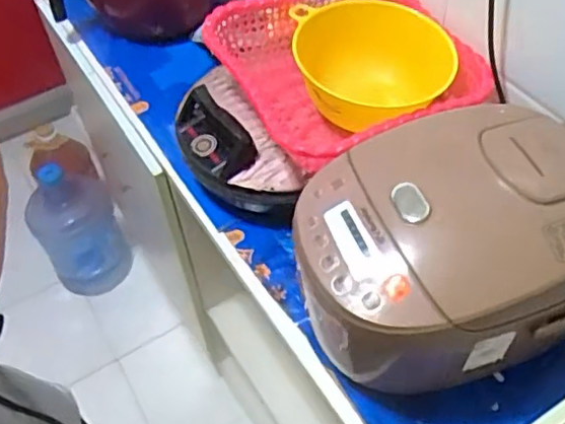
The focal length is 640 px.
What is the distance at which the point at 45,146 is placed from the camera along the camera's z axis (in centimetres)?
163.5

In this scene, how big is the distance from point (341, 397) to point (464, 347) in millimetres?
195

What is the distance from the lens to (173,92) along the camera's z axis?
1155 mm

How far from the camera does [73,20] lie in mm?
1221

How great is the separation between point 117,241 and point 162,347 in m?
0.321

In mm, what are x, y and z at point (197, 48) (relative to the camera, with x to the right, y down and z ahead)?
(-155, -299, 1170)

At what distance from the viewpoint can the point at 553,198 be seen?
2.069 ft

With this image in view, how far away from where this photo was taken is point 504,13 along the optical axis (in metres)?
0.862

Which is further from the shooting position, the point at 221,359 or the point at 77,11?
the point at 221,359

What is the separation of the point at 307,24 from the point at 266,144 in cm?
20.1

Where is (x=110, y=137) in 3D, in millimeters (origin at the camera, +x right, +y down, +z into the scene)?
(-365, -158, 1359)

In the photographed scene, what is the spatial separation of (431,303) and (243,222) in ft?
1.247

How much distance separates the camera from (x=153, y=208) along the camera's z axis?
1783 mm

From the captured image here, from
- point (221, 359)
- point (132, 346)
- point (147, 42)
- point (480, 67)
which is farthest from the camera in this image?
point (132, 346)

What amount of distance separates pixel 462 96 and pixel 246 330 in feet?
2.168

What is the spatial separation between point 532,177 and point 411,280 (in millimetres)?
167

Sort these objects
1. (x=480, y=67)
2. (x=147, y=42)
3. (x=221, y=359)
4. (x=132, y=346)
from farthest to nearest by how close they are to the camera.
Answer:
(x=132, y=346)
(x=221, y=359)
(x=147, y=42)
(x=480, y=67)

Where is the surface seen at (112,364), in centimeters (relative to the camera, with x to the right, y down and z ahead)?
(-42.3, 37.9, 159.2)

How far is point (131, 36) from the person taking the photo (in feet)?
3.977

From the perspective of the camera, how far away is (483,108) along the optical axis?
0.744 metres

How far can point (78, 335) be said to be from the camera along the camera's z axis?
1.656 m

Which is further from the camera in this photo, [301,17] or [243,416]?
[243,416]

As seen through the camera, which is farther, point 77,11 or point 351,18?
point 77,11
